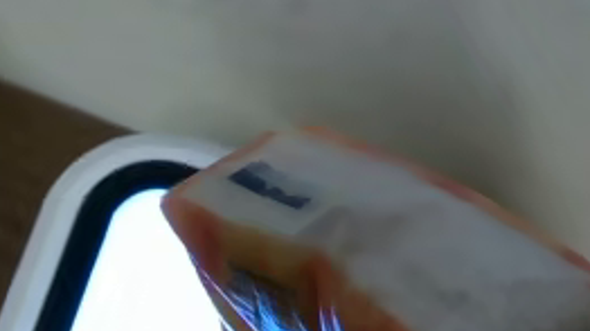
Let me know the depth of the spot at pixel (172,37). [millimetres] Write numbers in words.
Two hundred eleven millimetres.
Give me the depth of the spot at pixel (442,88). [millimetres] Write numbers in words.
One hundred ninety-two millimetres.
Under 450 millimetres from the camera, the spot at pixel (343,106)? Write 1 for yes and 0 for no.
1
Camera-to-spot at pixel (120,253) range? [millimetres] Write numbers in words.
One hundred fifty millimetres.
